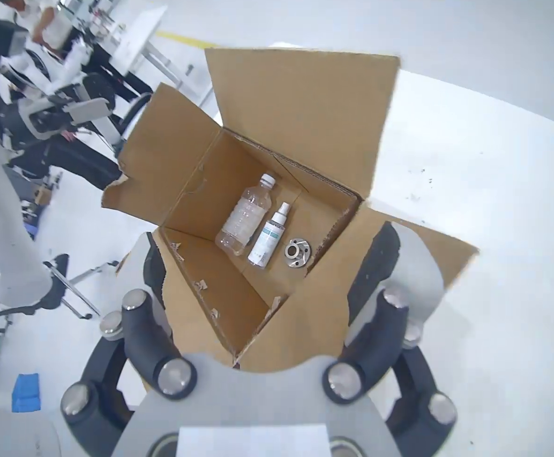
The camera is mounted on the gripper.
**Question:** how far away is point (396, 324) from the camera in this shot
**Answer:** roughly 7.1 centimeters

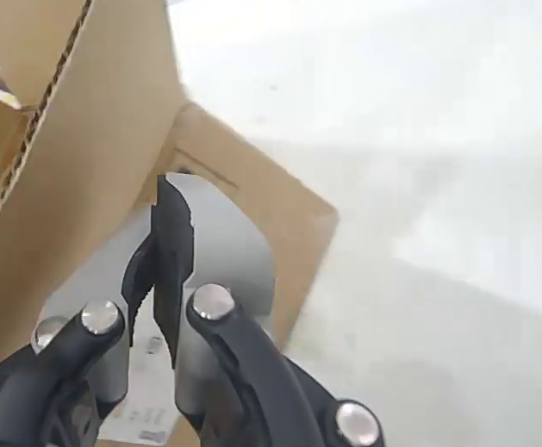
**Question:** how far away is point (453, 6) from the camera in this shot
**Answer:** roughly 31.3 centimeters

